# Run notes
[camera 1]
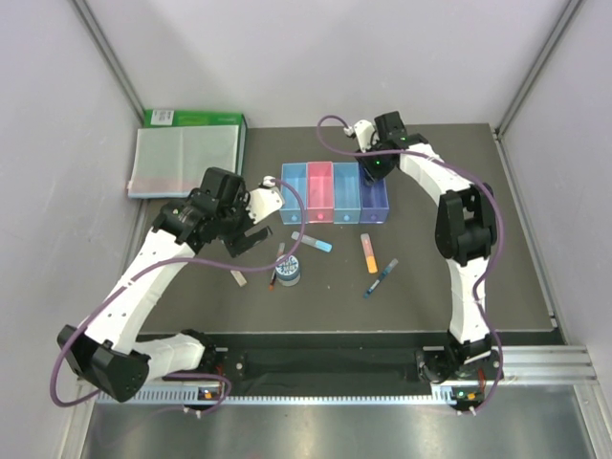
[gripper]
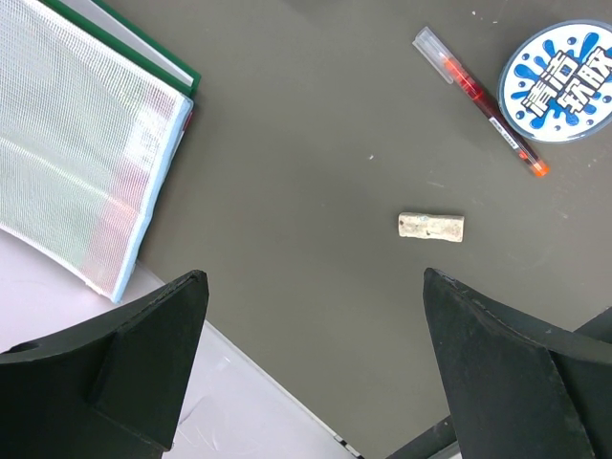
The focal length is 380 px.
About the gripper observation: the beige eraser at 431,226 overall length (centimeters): 5
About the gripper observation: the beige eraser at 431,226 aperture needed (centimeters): 2
